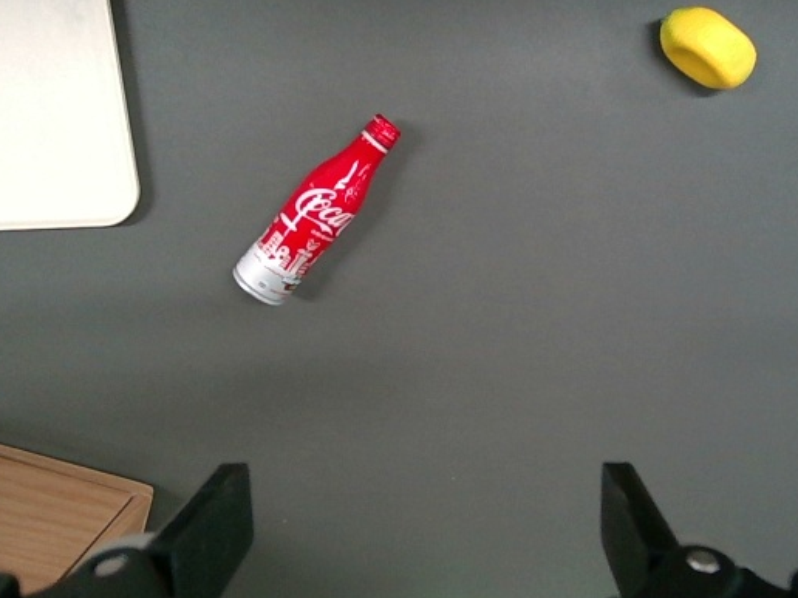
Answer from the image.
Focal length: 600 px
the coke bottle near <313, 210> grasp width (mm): 51
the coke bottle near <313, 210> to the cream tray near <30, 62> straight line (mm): 275
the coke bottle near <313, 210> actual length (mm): 189
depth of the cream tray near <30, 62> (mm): 499
